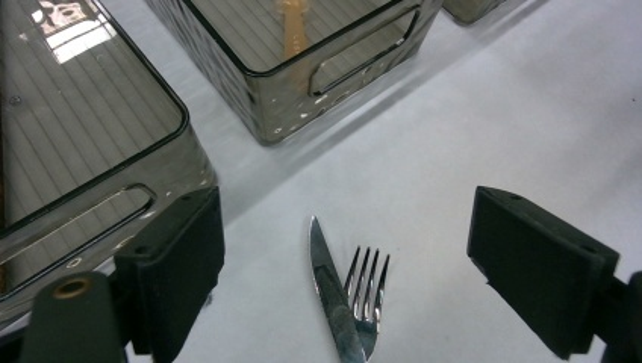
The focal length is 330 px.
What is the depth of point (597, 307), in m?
0.07
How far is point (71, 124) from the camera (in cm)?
21.3
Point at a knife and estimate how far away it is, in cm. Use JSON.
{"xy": [339, 316], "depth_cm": 18.4}
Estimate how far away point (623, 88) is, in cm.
26.2
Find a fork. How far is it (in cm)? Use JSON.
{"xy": [367, 312], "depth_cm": 18.9}
